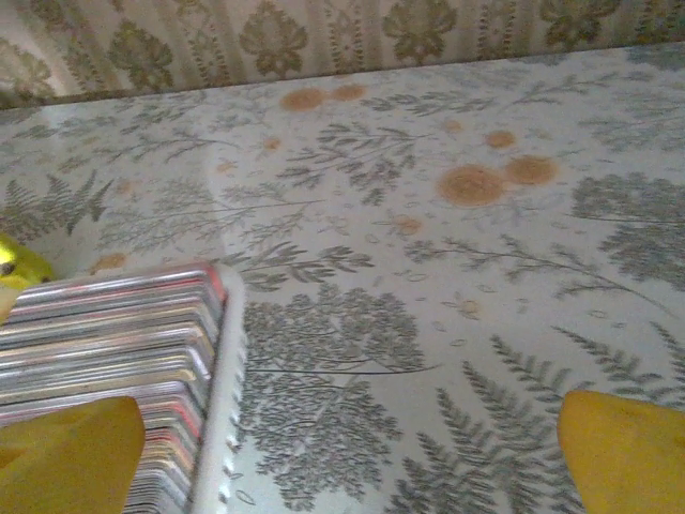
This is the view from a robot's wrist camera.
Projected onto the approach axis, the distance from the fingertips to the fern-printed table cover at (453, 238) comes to 6 inches.
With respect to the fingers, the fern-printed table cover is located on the right.
